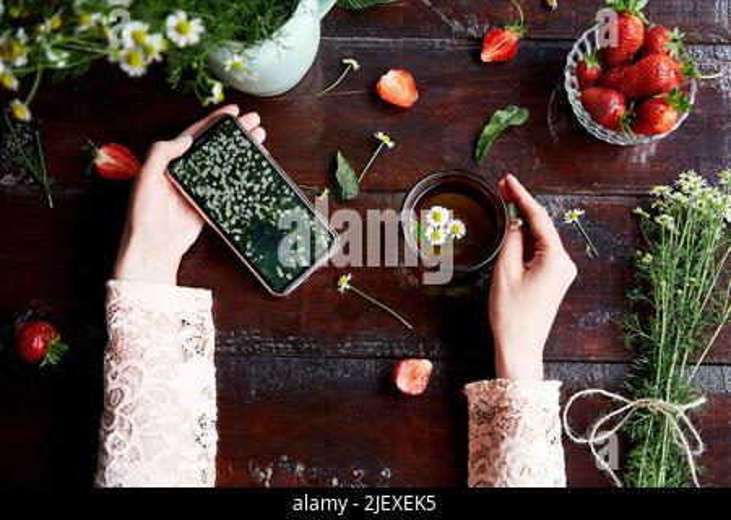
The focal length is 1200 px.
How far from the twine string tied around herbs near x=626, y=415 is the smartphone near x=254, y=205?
about 356 millimeters
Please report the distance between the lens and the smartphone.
about 998 millimeters
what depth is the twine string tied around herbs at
about 1000 millimeters
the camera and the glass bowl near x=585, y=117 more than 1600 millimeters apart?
no
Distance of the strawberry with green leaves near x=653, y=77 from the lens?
about 943 millimeters
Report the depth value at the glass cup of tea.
about 997 millimeters
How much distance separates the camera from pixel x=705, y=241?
about 988 millimeters
